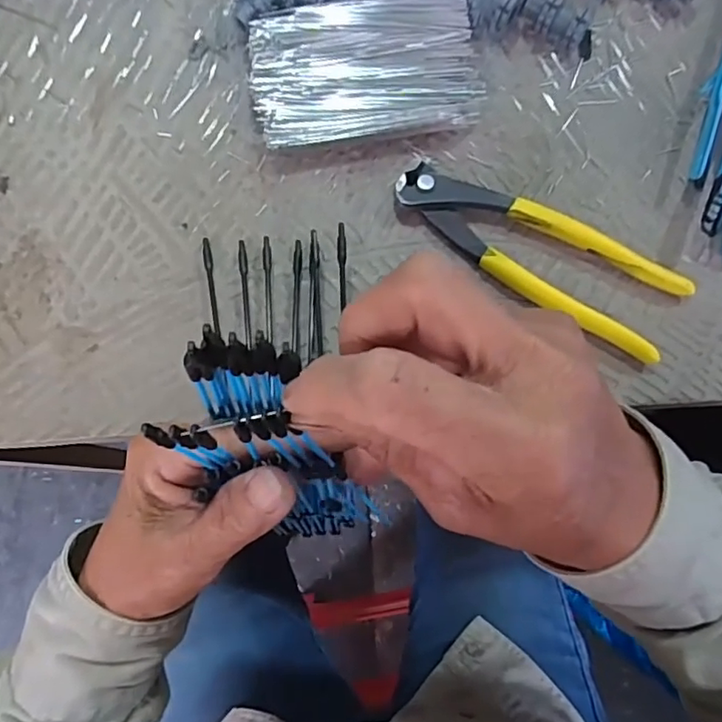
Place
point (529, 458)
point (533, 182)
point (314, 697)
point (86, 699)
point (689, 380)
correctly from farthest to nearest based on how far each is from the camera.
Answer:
point (314, 697), point (533, 182), point (689, 380), point (86, 699), point (529, 458)

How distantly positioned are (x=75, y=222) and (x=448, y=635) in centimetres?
40.6

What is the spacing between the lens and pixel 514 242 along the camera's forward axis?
1.059 ft

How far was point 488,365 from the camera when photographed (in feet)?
0.476

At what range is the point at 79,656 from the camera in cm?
21.7

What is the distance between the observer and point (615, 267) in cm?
31.7

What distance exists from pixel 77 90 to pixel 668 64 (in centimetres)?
35.2

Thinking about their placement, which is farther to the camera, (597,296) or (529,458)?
(597,296)

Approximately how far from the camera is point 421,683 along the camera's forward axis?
1.505ft

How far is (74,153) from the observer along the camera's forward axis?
346 mm

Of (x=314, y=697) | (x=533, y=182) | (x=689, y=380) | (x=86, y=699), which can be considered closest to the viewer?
(x=86, y=699)

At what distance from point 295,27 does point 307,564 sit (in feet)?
2.804

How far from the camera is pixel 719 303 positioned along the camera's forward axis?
30.8 centimetres

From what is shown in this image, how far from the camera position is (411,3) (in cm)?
34.3

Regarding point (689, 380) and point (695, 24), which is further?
point (695, 24)

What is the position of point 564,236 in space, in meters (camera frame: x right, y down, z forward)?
(0.111, -0.068, 0.314)

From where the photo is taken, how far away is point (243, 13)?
34.7 centimetres

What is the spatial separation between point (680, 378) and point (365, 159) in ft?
0.701

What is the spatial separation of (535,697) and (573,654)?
0.057 metres

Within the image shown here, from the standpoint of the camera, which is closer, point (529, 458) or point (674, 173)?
point (529, 458)

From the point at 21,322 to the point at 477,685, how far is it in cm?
41.0

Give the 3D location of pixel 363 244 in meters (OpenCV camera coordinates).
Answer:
(0.002, -0.065, 0.328)

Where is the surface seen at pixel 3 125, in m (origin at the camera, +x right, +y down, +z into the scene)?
(-0.210, -0.138, 0.352)
